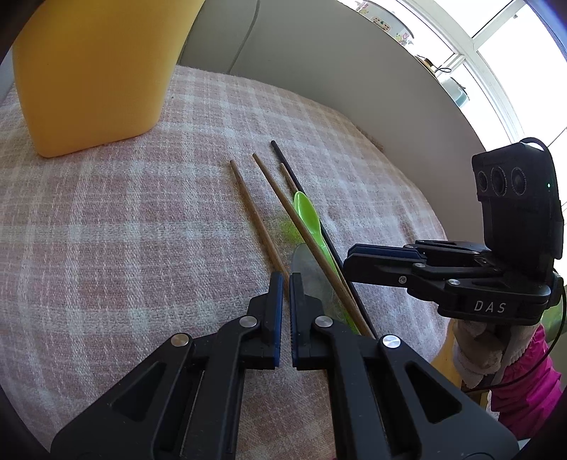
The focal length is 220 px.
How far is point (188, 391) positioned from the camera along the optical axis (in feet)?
0.165

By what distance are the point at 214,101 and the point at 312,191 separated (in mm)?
138

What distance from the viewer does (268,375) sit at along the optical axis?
0.103 meters

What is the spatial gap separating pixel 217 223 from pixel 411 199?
0.302 m

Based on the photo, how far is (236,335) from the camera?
0.225 ft

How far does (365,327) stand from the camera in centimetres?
13.5

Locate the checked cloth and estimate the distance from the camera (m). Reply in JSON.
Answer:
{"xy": [123, 212], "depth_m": 0.103}

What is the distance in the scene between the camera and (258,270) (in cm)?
13.3

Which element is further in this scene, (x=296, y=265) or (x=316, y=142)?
(x=316, y=142)

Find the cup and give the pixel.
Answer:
(95, 71)

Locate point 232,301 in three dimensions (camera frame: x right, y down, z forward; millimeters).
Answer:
(-29, 44, 116)

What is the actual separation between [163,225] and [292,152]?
0.145 meters

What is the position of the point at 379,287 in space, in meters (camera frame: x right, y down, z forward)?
(0.088, 0.058, 0.183)

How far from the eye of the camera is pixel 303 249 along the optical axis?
6.16 inches

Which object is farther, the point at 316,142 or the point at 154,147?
the point at 316,142

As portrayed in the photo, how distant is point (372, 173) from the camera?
0.285 m

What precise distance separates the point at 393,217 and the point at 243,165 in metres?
0.200

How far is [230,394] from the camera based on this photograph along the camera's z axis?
0.145ft

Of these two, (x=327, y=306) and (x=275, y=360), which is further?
(x=327, y=306)
